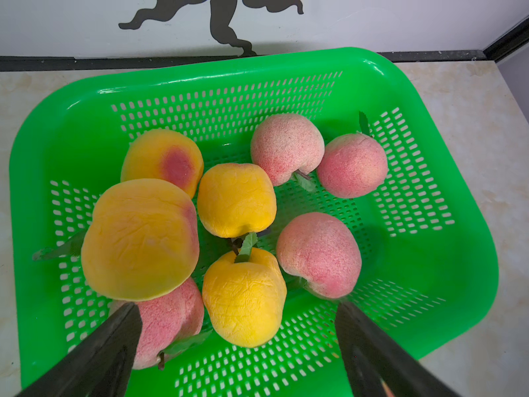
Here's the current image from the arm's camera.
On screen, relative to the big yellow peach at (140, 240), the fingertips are lower.
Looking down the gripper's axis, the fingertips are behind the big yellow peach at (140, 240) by 3.6 centimeters.
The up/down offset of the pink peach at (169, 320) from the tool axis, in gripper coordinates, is 6.1 centimeters down.
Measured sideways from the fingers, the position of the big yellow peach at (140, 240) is 5.2 centimeters left.
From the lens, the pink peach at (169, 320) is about 16.0 centimeters away.
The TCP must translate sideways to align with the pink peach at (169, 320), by 4.7 centimeters left.
